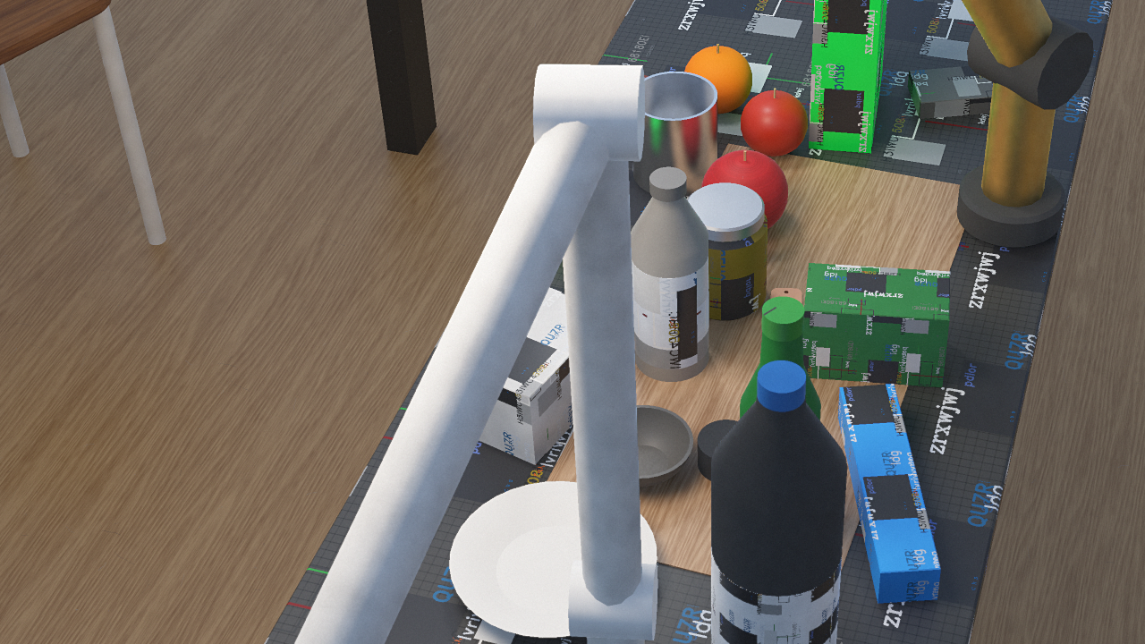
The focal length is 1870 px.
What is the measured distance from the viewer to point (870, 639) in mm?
1394

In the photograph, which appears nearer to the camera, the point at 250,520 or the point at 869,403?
the point at 869,403

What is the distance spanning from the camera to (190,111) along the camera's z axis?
128.76 inches

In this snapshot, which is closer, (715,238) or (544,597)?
(544,597)

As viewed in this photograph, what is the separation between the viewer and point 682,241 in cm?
152.4

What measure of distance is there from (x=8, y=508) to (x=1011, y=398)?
4.978 feet

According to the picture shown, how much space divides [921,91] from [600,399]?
87.4cm

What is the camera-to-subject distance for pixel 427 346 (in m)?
2.769

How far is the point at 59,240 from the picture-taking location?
301.0 cm

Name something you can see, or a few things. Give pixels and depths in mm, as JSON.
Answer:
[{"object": "box", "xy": [949, 92], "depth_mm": 1890}]

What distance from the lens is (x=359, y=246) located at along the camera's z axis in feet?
9.705

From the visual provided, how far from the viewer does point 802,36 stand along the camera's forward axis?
2.021 meters

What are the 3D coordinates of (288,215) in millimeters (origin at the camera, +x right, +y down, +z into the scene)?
(-460, -173, 3029)

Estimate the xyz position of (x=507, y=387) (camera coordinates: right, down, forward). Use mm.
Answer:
(-52, 53, 1507)

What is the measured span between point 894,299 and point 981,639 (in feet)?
2.879

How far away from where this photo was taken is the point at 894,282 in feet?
5.189

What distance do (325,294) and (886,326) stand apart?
1.464m
